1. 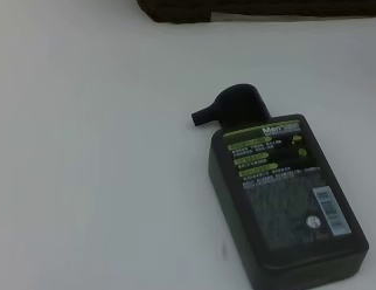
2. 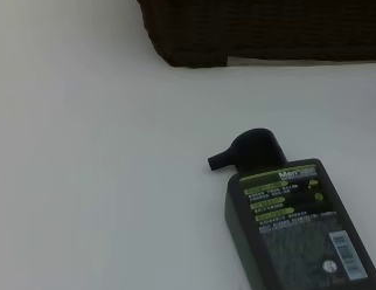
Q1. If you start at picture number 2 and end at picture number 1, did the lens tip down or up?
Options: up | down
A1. down

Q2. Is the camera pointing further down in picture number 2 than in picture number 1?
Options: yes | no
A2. no

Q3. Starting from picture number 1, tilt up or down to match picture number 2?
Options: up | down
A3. up

